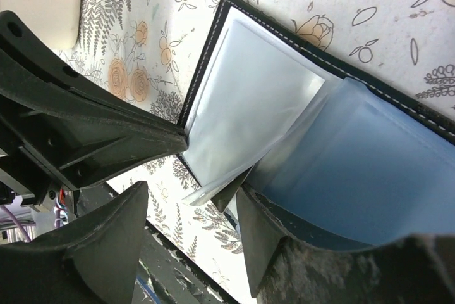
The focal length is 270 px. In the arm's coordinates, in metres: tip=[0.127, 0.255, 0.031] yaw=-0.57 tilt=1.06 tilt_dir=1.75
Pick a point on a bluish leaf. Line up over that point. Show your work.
Bluish leaf: pixel (364, 171)
Going straight down, the gripper lands at: (215, 182)
Offset right in the image ≈ 0.074 m
Offset up in the image ≈ 0.019 m
Image right, in the arm's axes = (cos(yaw), sin(yaw)) = (cos(-0.57), sin(-0.57)) = (0.842, -0.540)
Image up, in the arm's axes = (-sin(yaw), cos(yaw)) = (0.540, 0.842)
Move = offset right × image right + offset up × image up = 0.074 × (0.842, -0.540) + 0.019 × (0.540, 0.842) = (0.073, -0.024) m
Goal = tip + move = (0.127, 0.255) + (0.073, -0.024) = (0.200, 0.231) m
Length of the move = √(0.073² + (-0.024)²) = 0.077 m
Lined up already (within 0.02 m)? 0.077 ≥ 0.02, so no
